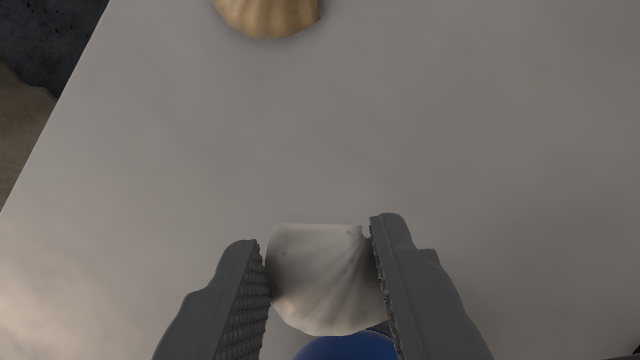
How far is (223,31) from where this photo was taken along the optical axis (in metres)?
0.221

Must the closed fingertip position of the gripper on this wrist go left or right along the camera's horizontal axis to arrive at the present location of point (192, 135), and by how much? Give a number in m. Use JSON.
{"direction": "left", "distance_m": 0.059}

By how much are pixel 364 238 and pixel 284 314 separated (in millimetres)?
39

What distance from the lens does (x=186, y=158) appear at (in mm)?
250

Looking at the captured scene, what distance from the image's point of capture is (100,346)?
0.317 m

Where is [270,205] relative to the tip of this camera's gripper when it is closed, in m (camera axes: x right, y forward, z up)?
(-0.023, 0.065, 0.015)

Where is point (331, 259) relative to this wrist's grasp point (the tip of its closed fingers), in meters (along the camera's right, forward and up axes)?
(0.004, -0.011, 0.001)

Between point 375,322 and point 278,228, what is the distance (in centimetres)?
4.7

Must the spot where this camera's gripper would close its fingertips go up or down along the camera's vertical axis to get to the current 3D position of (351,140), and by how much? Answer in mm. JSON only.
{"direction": "up", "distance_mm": 44}

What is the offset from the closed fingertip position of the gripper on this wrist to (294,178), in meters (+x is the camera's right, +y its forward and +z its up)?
(-0.011, 0.056, 0.028)

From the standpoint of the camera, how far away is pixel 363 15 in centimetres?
20.4

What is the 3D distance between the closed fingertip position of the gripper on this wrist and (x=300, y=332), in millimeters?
105

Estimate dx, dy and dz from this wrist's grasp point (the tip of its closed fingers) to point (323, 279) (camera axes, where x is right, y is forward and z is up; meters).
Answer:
(0.001, -0.011, -0.005)

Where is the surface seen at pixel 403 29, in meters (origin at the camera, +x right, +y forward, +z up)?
(0.032, 0.202, 0.058)

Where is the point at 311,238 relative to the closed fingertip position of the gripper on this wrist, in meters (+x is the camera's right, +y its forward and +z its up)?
(-0.003, -0.005, 0.008)

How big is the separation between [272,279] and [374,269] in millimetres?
35

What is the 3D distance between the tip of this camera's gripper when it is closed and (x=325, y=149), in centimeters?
6.2

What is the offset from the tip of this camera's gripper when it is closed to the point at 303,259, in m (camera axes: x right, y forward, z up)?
(-0.005, -0.007, 0.001)

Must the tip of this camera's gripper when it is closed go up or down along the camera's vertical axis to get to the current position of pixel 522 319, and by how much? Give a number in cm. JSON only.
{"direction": "down", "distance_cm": 3.6}

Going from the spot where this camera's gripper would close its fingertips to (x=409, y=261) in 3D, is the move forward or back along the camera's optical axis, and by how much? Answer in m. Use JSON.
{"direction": "back", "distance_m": 0.048}
